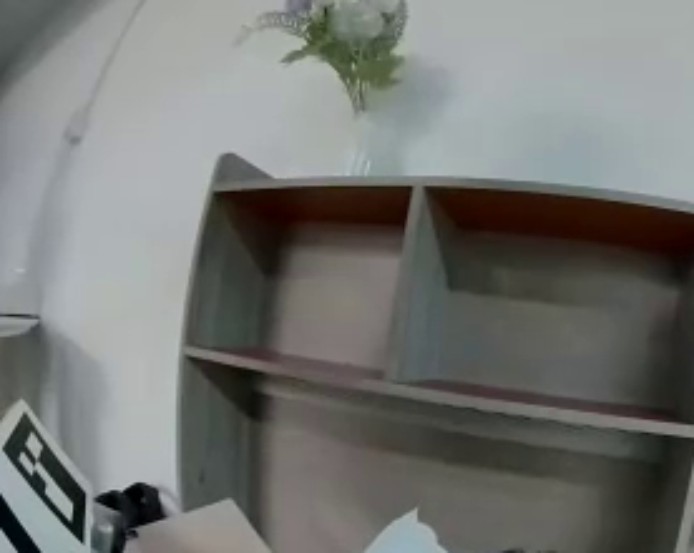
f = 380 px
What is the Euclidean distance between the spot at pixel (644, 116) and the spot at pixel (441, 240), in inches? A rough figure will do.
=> ~14 in
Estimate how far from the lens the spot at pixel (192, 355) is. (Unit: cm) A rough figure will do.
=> ~54 cm
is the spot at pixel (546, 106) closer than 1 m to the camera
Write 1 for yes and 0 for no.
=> 1
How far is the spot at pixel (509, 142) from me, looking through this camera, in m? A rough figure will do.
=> ~0.52 m
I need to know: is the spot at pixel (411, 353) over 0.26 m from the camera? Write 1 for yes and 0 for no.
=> 1
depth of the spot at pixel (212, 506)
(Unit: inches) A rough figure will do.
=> ~19 in
